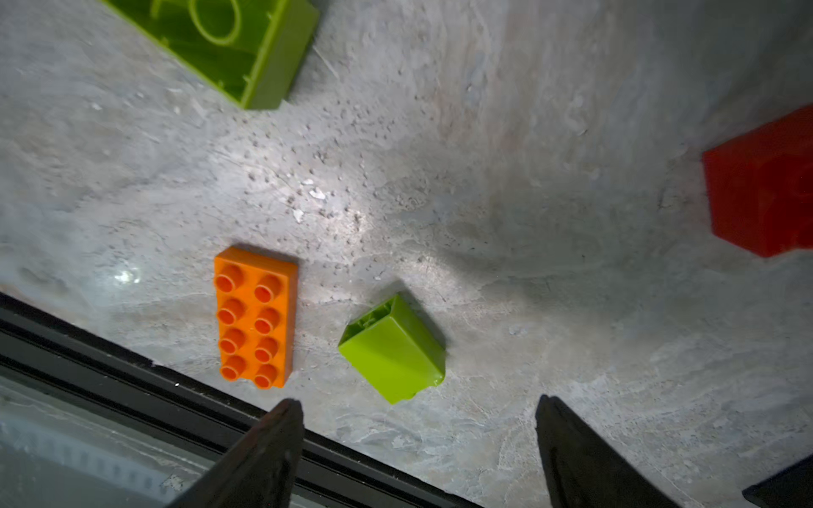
- tip-to-long lime green brick near [388, 344] offset (cm): left: 1.2, up: 0.2, forward: 2.8
